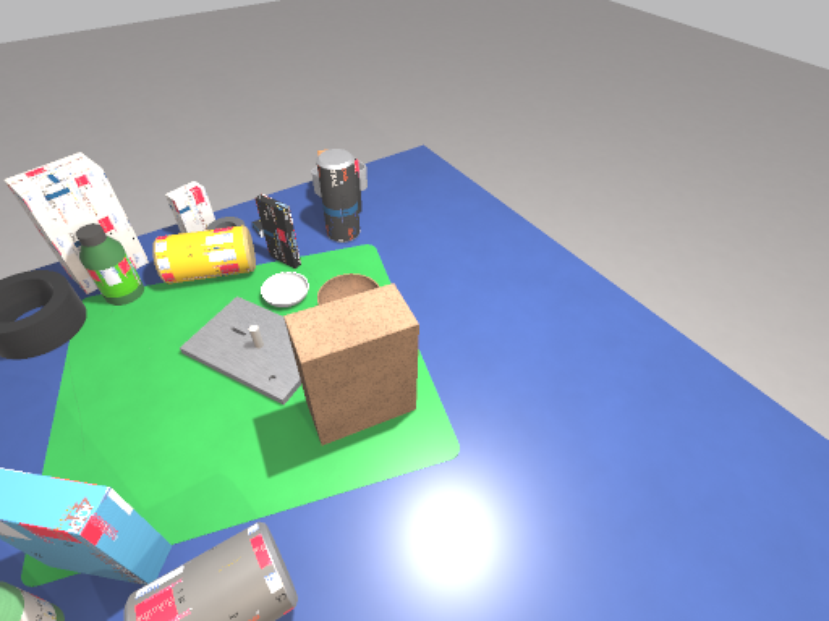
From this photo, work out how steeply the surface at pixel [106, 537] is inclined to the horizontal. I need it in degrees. approx. 90 degrees
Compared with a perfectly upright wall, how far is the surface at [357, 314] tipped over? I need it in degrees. approx. 90 degrees
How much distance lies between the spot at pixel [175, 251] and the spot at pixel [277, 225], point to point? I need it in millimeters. approx. 137 millimetres
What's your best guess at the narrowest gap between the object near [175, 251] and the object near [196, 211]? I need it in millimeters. approx. 51 millimetres
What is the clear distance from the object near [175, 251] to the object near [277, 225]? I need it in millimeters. approx. 20 millimetres
